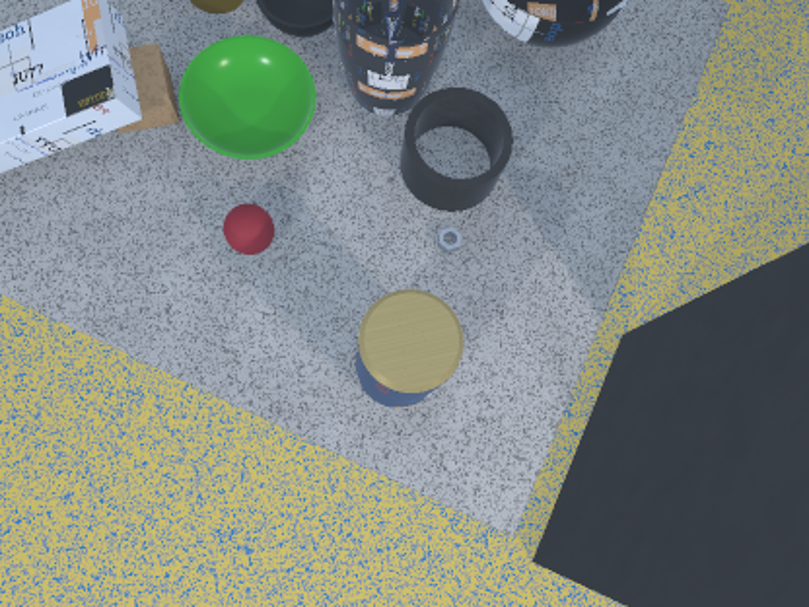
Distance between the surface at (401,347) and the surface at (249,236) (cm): 17cm
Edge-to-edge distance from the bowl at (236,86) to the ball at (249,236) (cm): 4cm
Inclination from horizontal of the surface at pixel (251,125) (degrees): 0 degrees
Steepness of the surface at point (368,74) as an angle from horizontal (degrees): 86 degrees
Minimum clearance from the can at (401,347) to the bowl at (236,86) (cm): 17cm
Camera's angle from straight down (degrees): 16 degrees
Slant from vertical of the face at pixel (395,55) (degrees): 1 degree
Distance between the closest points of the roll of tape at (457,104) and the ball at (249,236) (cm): 12cm
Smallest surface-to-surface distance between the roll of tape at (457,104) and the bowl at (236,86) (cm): 8cm
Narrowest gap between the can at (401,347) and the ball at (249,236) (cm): 11cm
